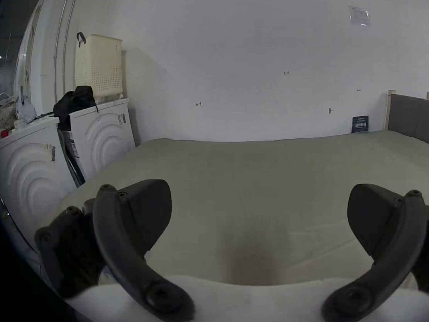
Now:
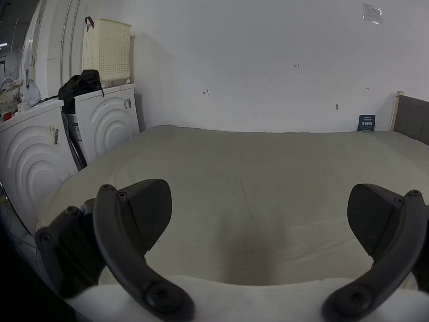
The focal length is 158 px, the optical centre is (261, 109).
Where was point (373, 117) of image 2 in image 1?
[366, 118]
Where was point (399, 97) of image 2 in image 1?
[390, 96]
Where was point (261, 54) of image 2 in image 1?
[251, 63]
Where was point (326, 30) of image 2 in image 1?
[314, 36]
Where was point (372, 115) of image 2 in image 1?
[365, 116]
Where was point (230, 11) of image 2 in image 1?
[219, 22]
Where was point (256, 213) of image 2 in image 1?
[255, 220]
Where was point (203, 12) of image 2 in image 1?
[193, 24]
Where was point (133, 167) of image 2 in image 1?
[131, 182]
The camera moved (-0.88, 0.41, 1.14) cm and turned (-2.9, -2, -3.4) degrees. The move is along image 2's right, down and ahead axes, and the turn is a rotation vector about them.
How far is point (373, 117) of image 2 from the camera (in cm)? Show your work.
Match in image 1: (366, 118)
Lens distortion: too large to triangulate
Estimated depth ≈ 111.6 cm
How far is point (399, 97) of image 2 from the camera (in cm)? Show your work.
Match in image 1: (390, 96)
Lens distortion: too large to triangulate
Estimated depth ≈ 99.6 cm
